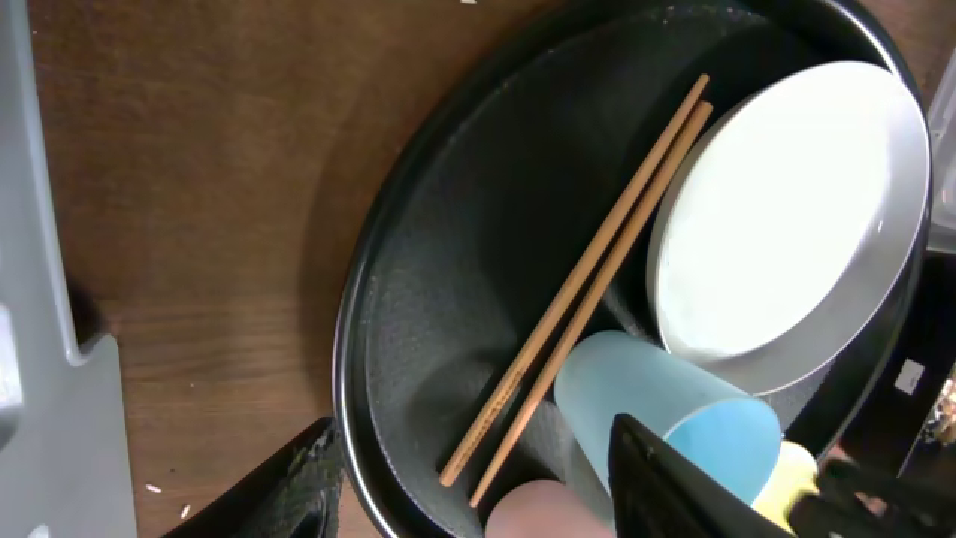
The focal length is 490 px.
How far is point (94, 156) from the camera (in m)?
0.167
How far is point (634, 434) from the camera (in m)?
0.083
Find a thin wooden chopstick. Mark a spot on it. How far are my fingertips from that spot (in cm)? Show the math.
Where the fingertips would meet: pixel (474, 442), depth ≈ 9.5 cm
Thin wooden chopstick: pixel (616, 217), depth ≈ 23.6 cm
Ahead = object depth − fingertip depth = 23.6 − 9.5 = 14.1 cm
Right of the fingertips ≈ 6.8 cm
Down from the fingertips ≈ -5.9 cm
Total distance = √(ahead² + right² + down²) = √(14.1² + 6.8² + (-5.9)²) = 16.7 cm
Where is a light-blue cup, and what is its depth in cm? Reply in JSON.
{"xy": [622, 375], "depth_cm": 22.0}
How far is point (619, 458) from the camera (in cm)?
8.8
